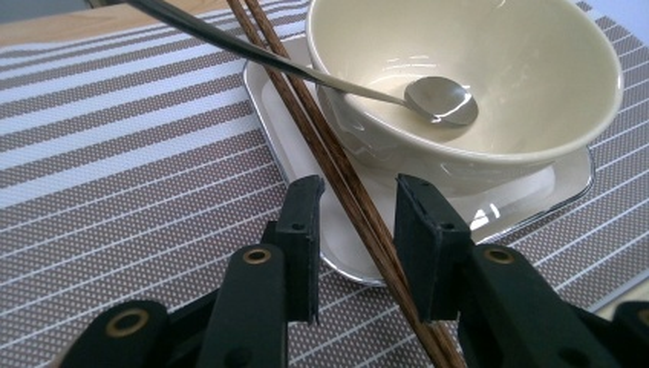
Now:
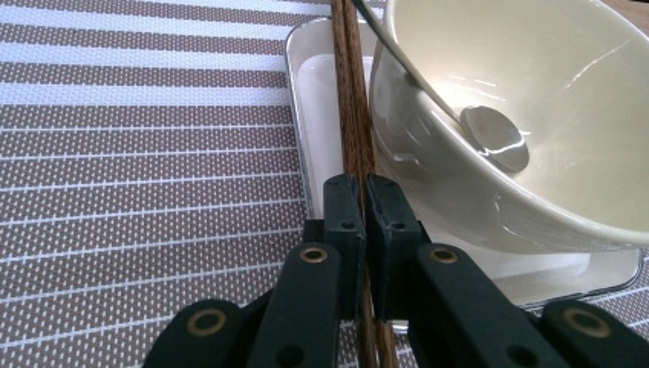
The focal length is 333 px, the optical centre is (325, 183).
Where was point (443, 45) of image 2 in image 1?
[373, 37]
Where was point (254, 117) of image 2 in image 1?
[235, 146]
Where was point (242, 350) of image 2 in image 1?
on the gripper
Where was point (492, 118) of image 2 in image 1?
[436, 85]
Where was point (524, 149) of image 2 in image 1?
[472, 103]
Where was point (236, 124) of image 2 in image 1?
[222, 157]
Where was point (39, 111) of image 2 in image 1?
[63, 196]
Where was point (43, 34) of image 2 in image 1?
[46, 132]
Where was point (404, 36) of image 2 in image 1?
[334, 43]
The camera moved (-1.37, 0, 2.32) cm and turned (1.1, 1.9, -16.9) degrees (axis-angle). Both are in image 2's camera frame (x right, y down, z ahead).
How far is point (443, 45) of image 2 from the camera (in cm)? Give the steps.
Same point in image 1: (373, 37)
Lens distortion: small
With the camera's turn undone = (373, 37) rotated by (-1.1, -1.9, 16.9) degrees = (400, 64)
Disparity in x = 400 - 443 = -43 px
Pixels from centre = 400 - 325 = 75 px
Depth = (focal length * move right - pixels from centre * move ahead) / disparity = (333 * (-1.37) - 75 * 2.32) / (-43) = (-456.21 - 174) / (-43) = -630.21 / (-43) = 14.7 cm
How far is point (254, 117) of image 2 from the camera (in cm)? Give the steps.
Same point in image 1: (235, 146)
Lens distortion: small
With the camera's turn undone = (235, 146) rotated by (-1.1, -1.9, 16.9) degrees = (237, 126)
Disparity in x = 237 - 254 = -17 px
Pixels from centre = 237 - 325 = -88 px
Depth = (focal length * move right - pixels from centre * move ahead) / disparity = (333 * (-1.37) - (-88) * 2.32) / (-17) = (-456.21 - (-204.16)) / (-17) = -252.05 / (-17) = 14.8 cm
